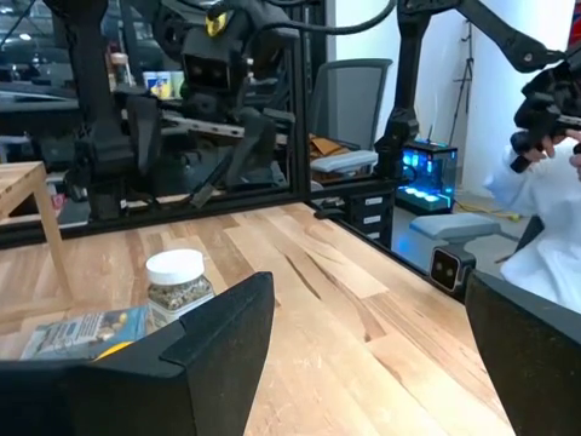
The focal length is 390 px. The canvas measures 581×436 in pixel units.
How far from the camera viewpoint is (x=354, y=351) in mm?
372

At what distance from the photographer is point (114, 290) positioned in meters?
0.52

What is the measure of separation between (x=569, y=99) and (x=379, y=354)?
0.40 metres

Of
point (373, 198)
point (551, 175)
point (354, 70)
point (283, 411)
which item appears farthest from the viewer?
point (354, 70)

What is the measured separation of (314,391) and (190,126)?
28.0cm

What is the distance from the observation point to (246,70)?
40.8 centimetres

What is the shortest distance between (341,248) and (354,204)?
204 millimetres

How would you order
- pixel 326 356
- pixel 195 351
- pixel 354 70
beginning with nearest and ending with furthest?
pixel 195 351, pixel 326 356, pixel 354 70

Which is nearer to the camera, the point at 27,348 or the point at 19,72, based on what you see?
the point at 27,348

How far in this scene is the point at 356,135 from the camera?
4.238ft

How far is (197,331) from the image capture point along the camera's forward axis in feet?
0.24

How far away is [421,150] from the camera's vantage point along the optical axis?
1680mm

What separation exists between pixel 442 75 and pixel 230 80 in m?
2.27

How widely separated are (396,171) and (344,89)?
65.4 cm

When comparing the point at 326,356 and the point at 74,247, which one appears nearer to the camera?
the point at 326,356

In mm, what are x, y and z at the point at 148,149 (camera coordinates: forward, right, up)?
(383, -133, 64)

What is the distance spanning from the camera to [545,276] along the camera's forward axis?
551 millimetres

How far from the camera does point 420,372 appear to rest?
1.113 ft

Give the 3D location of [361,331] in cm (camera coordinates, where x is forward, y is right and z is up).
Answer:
(40.1, 7.4, -11.8)

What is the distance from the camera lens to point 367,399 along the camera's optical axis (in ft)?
1.04

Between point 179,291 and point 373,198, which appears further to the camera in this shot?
point 373,198

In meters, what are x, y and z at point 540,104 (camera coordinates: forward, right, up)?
(0.467, 0.316, 0.143)

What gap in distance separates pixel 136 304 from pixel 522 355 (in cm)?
47.7
